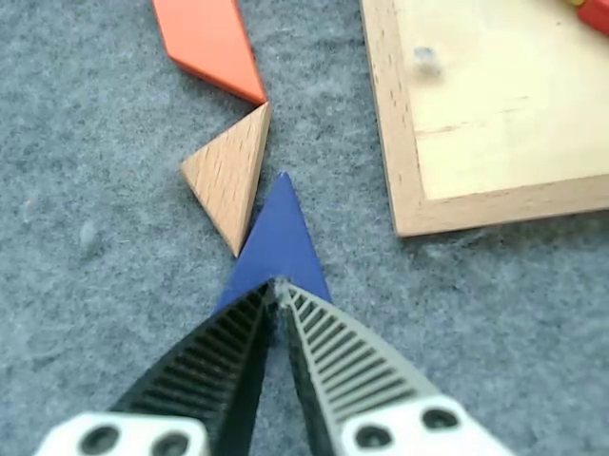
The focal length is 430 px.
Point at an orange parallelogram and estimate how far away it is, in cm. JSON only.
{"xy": [206, 43], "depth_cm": 13.4}
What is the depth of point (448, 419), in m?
0.075
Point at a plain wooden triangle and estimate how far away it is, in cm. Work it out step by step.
Location: (229, 177)
Opposite edges: (182, 163), (258, 180)
Apparent size = √((258 − 182)² + (180 − 163)²) = 78 px
Actual size ≈ 2.4 cm
Depth = focal length × actual size / apparent size = 430 × 2.4 / 78 = 13.2 cm
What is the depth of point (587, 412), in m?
0.122
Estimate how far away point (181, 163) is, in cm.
14.3
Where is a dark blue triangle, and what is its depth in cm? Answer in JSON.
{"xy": [279, 237], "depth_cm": 13.0}
